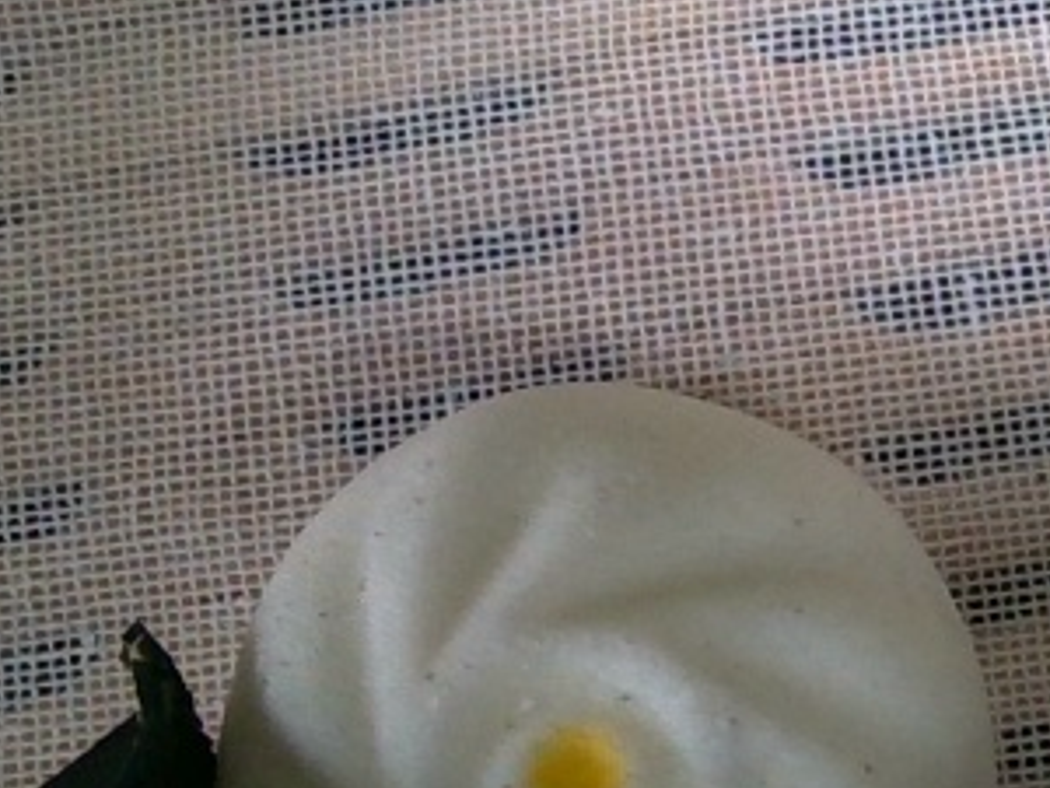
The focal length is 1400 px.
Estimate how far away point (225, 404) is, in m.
0.122
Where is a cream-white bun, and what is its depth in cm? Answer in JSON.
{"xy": [610, 765], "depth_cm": 8.4}
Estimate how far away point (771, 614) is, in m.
0.088
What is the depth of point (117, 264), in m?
0.124
